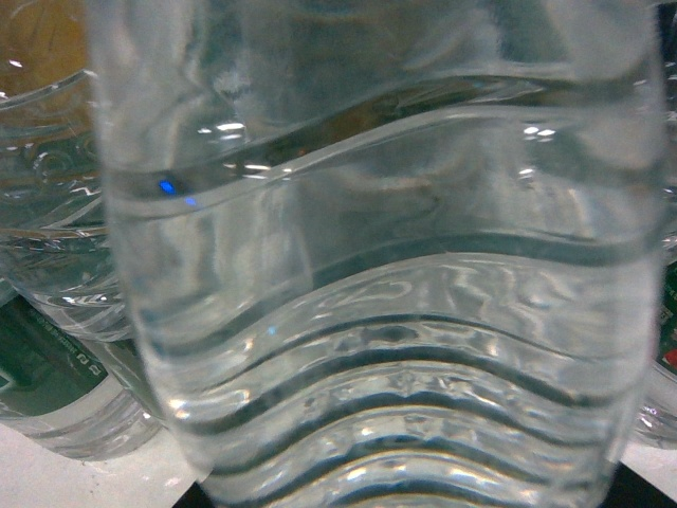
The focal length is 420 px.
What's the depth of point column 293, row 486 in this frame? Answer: 7.9 centimetres.
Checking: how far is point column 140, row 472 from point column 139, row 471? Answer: Roughly 0.1 centimetres in a straight line.
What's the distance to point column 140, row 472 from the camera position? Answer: 21.8 centimetres from the camera.
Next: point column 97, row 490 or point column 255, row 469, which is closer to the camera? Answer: The nearer one is point column 255, row 469.
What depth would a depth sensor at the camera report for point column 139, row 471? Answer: Maybe 21.8 centimetres.
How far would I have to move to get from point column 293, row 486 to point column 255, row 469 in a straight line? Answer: 0.8 centimetres or so.
